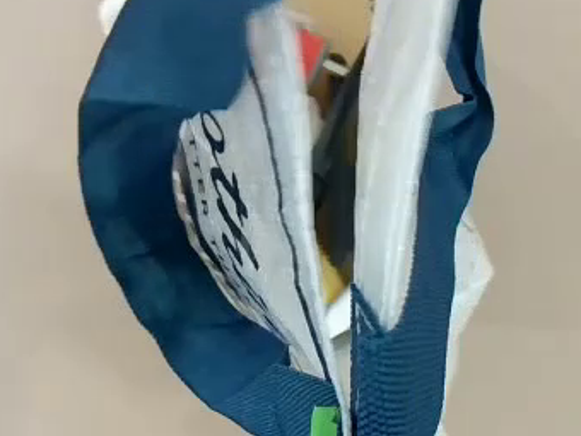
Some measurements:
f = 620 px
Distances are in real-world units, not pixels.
What's the as-the-crow-flies distance from the spot at (55,344) to the spot at (534,178)?
Answer:
39.0 cm
What's the as-the-crow-flies distance from the spot at (140,404) to the spot at (561,241)?
Answer:
35.3 cm
What's the as-the-crow-flies distance from the spot at (501,161) to the spot at (287,390)?
Answer:
32.5 cm
How far does the spot at (140,404) lie from the point of view of this shot?
Answer:
47.7 cm
Please determine whether the spot at (287,390) is closer to the camera than the spot at (534,178). True or false?
Answer:
true
Who's farther from the camera here, the spot at (501,161) or the spot at (378,412)?
Answer:
the spot at (501,161)
Compute the depth of the spot at (55,344) in camera coordinates.
Answer:
47.0 cm
how far away is the spot at (561,241) from the camera in this shot
Answer:
43.1 cm
